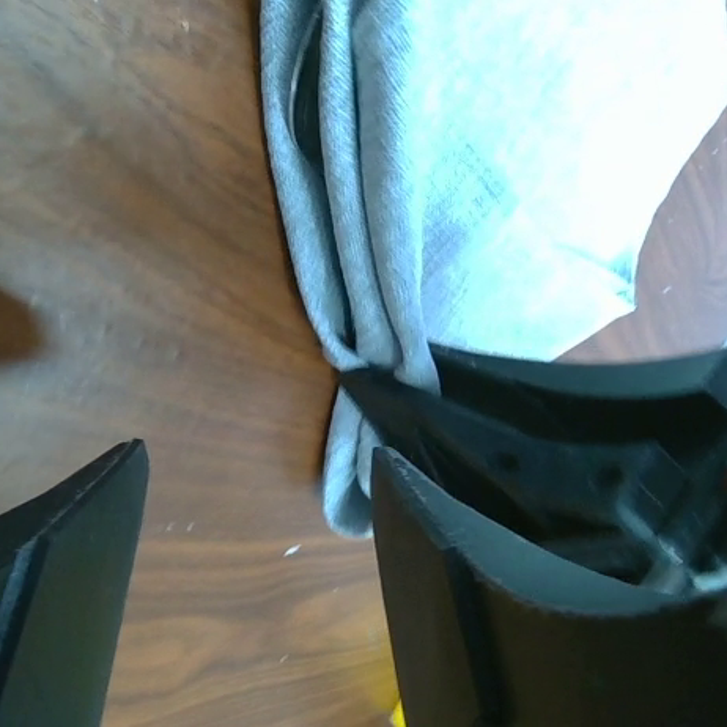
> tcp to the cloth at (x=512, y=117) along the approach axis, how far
approximately 14.3 centimeters
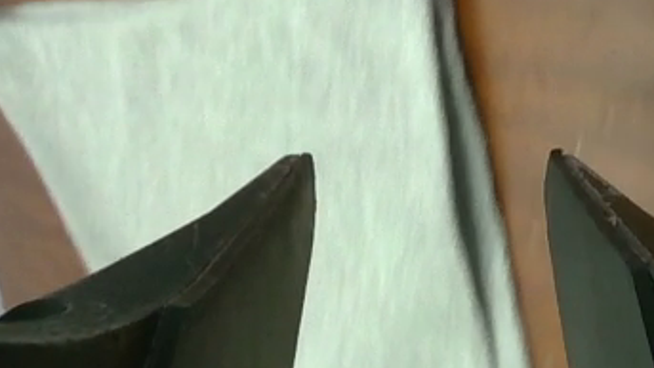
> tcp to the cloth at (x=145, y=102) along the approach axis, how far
approximately 14.4 centimeters
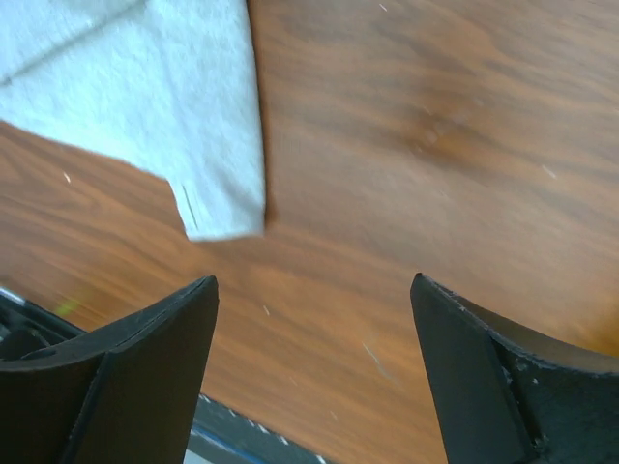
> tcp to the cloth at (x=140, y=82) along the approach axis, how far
approximately 15.8 centimeters
